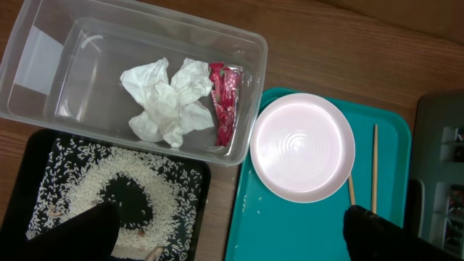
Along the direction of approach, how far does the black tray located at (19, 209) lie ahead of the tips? I'd say 19 cm.
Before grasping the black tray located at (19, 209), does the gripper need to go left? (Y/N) Y.
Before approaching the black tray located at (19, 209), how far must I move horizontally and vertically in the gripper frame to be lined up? Move 32 cm left and 19 cm down.
